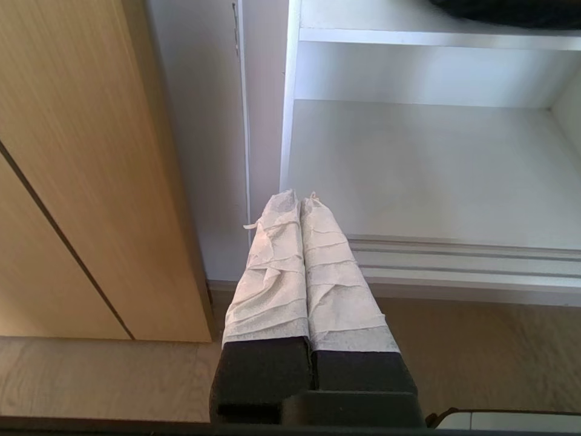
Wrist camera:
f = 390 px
How far away from the viewer does the tan wooden panel at [22, 170] sit? Measure in m.
=> roughly 0.371 m
the depth at the spot at pixel [145, 379]? Measure in m.
=> roughly 0.720 m
camera to the spot at pixel [382, 171] distance pls
Measure in m.
=> roughly 0.998 m
